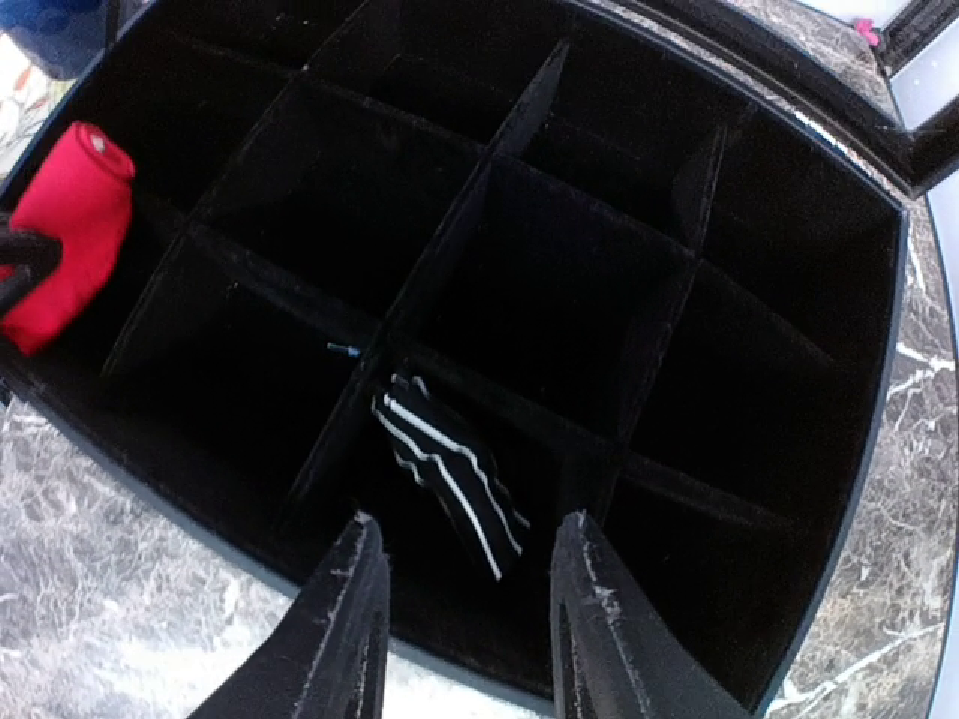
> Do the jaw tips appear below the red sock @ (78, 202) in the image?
yes
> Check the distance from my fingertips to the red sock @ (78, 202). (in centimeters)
17.5
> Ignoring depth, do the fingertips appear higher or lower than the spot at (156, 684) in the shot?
higher
